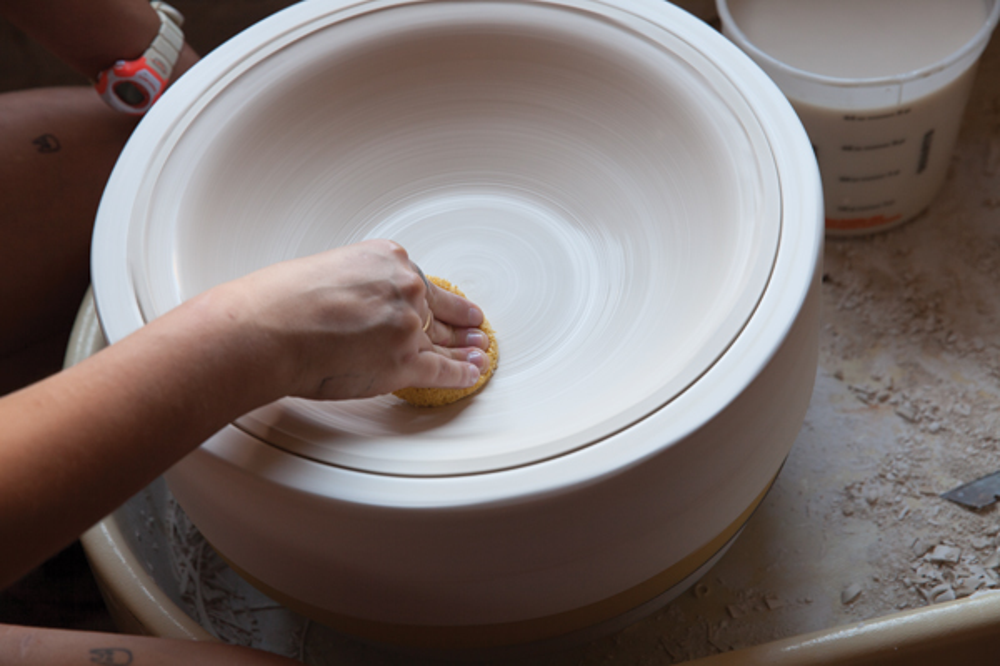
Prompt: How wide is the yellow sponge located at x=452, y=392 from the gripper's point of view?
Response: To grasp the yellow sponge located at x=452, y=392, the gripper must open about 63 millimeters.

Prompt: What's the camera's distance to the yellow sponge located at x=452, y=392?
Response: The estimated depth of the yellow sponge located at x=452, y=392 from the camera is 742 millimeters.

